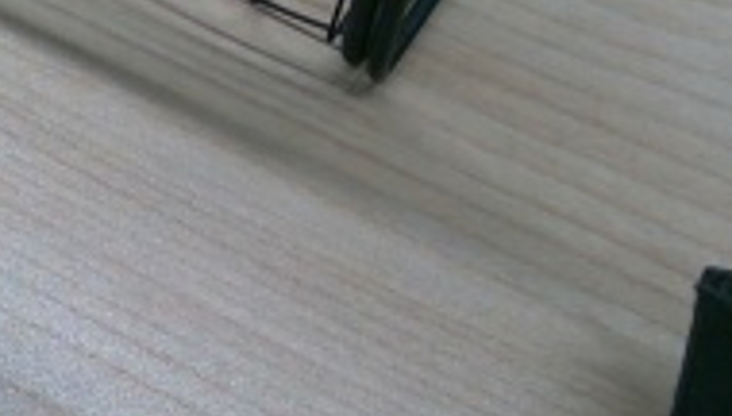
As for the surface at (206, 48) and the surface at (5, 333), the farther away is the surface at (206, 48).
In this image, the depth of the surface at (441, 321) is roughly 10.6 centimeters.
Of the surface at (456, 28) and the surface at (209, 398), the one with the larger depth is the surface at (456, 28).
